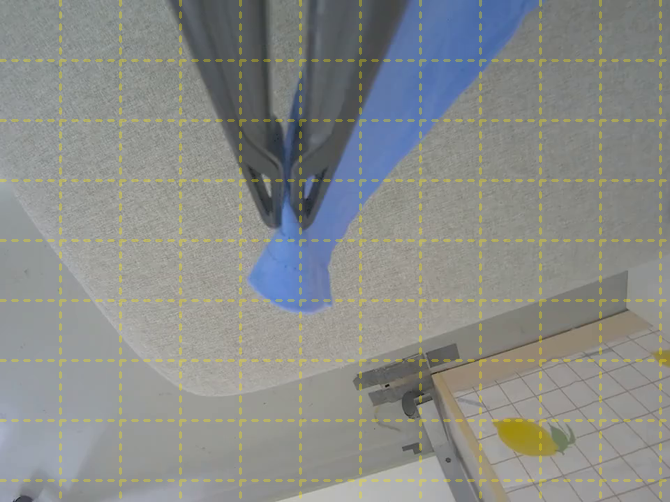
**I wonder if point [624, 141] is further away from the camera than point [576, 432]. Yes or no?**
no

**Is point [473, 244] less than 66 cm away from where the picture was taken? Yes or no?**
yes

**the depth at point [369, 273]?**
29.9 cm

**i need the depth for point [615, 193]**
30.1 cm

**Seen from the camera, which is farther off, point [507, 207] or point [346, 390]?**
point [346, 390]

